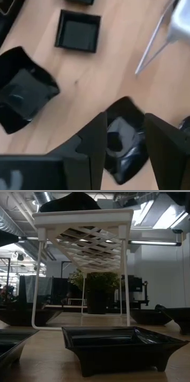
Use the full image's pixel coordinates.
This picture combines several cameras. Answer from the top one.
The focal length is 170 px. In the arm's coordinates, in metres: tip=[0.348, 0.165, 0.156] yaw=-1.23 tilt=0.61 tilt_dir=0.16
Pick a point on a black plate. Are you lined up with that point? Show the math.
Black plate: at (122, 142)
Going straight down, the gripper lands at: (106, 130)
Offset right in the picture ~ 0.021 m
Offset up in the picture ~ -0.016 m
Picture right, in the arm's axes = (cos(yaw), sin(yaw)) = (cos(-1.23), sin(-1.23)) = (0.334, -0.942)
Picture up, in the arm's axes = (-sin(yaw), cos(yaw)) = (0.942, 0.334)
Move = offset right * picture right + offset up * picture up = 0.021 * (0.334, -0.942) + (-0.016) * (0.942, 0.334) = (-0.008, -0.025) m
New position = tip + move = (0.348, 0.165) + (-0.008, -0.025) = (0.340, 0.140) m
Distance to move = sqrt((-0.008)**2 + (-0.025)**2) = 0.026 m
Lined up (within 0.02 m)? 0.026 >= 0.02, so no
